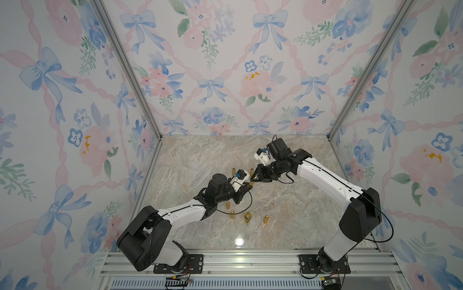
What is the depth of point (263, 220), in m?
0.87
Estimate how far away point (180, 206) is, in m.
0.56
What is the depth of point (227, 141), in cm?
120.8
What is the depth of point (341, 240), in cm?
55.9
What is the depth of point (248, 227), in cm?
85.9
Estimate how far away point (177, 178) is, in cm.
102.9
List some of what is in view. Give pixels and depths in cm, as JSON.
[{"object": "gold square lipstick", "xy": [247, 216], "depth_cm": 82.5}]
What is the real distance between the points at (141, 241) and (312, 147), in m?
1.07
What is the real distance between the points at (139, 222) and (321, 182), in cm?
51.3
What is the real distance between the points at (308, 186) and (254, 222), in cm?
36.8
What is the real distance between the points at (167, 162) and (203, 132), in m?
0.32
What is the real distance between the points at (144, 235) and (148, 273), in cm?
40.2
